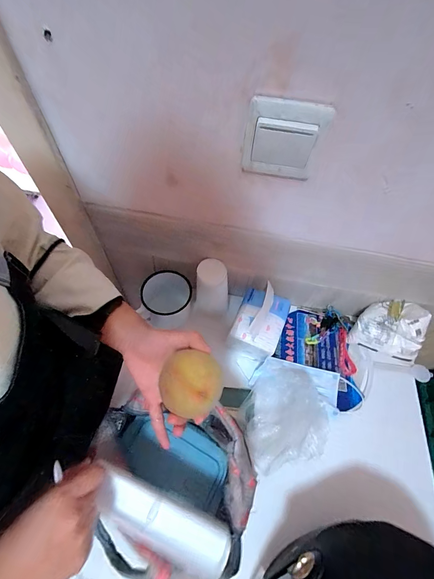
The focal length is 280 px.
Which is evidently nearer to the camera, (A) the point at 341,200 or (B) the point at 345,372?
(A) the point at 341,200

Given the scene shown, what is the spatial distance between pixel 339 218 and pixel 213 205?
0.18 metres

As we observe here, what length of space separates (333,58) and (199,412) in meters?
0.33

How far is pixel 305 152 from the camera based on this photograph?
12.63 inches

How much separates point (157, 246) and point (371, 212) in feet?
1.16

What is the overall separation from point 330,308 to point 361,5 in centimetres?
54.3

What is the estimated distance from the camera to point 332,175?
1.140 ft

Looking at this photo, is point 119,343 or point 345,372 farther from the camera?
point 345,372

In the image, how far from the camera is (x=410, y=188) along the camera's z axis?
349mm

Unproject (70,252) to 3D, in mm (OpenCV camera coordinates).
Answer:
(-188, -48, 361)

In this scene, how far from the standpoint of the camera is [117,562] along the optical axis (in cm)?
36.3

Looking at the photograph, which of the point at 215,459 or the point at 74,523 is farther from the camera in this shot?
the point at 215,459

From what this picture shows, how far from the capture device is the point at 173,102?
0.960 ft

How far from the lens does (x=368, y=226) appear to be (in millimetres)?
411

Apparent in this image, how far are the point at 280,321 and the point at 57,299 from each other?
1.235 feet

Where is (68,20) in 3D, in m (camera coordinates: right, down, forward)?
(-0.132, -0.239, 0.247)

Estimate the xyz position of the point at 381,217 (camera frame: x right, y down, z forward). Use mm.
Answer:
(225, -100, 393)

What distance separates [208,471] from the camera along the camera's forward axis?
41.5 cm

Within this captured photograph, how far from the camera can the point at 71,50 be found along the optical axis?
0.27 metres

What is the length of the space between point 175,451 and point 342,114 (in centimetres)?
47.6

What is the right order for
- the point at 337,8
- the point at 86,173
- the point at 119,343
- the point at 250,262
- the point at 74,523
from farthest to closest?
the point at 250,262
the point at 86,173
the point at 119,343
the point at 74,523
the point at 337,8

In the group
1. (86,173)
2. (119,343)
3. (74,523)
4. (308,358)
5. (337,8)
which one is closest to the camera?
(337,8)

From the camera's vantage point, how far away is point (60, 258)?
347mm
